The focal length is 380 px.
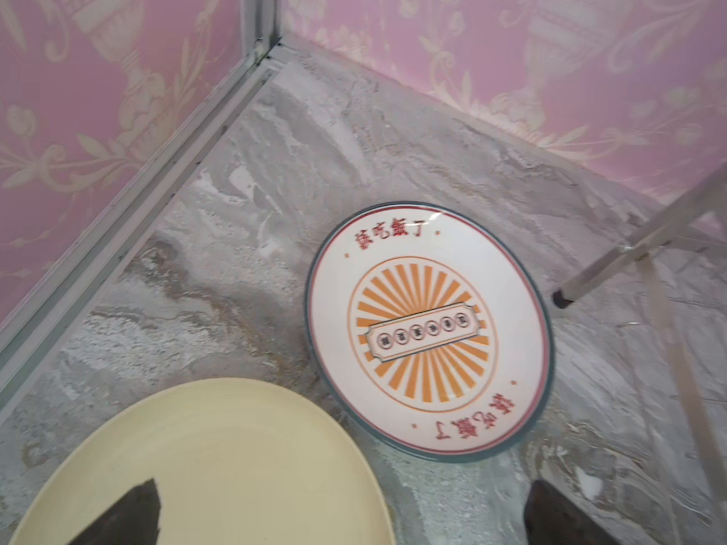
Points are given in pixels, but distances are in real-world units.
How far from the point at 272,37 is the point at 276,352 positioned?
0.391 meters

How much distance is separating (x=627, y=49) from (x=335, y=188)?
314 millimetres

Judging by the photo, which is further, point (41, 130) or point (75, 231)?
point (75, 231)

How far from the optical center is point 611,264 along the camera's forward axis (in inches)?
11.99

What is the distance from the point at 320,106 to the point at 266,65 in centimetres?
8.9

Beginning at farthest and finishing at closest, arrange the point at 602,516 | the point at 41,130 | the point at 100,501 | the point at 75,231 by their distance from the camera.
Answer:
the point at 75,231 > the point at 602,516 > the point at 41,130 > the point at 100,501

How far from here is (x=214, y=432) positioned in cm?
23.4

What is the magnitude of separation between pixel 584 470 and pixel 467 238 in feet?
0.629

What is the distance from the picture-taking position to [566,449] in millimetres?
292

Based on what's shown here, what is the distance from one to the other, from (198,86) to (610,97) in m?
0.448

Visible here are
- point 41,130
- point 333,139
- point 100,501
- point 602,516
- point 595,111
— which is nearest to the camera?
point 100,501

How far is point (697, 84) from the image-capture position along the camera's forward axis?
39.4 cm

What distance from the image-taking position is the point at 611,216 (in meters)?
0.435

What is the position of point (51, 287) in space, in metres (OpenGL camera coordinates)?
(-0.256, -0.012, -0.294)

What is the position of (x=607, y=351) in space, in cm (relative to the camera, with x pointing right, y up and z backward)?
(21.5, -6.7, -34.6)

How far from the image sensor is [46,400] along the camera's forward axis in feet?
0.733

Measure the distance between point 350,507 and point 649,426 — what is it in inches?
10.25

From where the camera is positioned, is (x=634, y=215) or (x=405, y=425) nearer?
(x=405, y=425)

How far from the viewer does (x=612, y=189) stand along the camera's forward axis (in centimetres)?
45.9

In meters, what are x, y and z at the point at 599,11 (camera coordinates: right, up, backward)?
(0.220, 0.229, -0.377)

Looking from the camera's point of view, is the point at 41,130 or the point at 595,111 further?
the point at 595,111

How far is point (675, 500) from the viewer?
0.295 m

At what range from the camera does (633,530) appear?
0.904 feet
